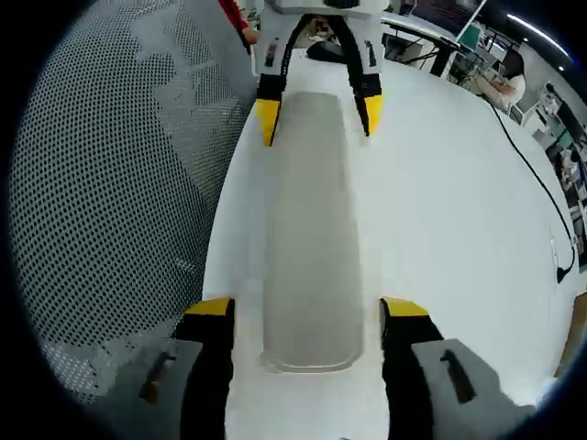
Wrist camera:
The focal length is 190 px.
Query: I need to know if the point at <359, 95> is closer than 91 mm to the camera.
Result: no
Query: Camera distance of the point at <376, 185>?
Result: 163 mm
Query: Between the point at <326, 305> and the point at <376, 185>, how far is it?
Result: 113 mm
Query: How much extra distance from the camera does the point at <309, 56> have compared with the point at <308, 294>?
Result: 187 mm
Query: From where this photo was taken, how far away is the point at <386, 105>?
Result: 222 mm
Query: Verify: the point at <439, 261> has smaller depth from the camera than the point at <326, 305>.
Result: no
